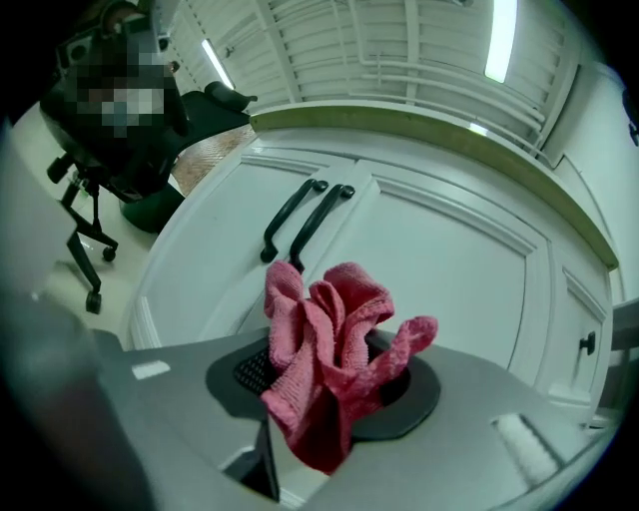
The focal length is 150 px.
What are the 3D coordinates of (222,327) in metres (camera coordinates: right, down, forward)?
(-0.104, 0.080, 0.131)

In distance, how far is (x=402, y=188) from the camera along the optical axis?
153mm

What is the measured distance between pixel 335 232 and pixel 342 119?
24.2 centimetres

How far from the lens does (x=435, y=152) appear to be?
167 millimetres

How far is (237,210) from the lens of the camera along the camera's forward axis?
0.208 meters

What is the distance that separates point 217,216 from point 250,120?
0.331 m

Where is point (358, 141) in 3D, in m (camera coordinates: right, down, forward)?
(0.061, -0.179, 0.208)

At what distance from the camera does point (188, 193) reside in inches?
52.63

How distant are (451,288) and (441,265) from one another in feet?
0.072

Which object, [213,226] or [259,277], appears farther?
[213,226]

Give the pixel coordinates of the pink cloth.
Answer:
[333,359]

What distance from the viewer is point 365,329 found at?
0.082m

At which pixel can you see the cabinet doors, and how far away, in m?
(419,259), 0.120 m

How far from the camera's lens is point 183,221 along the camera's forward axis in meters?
0.231

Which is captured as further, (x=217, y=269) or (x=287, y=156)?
(x=287, y=156)

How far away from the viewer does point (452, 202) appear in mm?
131

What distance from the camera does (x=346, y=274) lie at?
0.334 feet

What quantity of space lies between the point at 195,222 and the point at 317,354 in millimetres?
296

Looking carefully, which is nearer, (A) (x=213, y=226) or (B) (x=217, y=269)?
(B) (x=217, y=269)
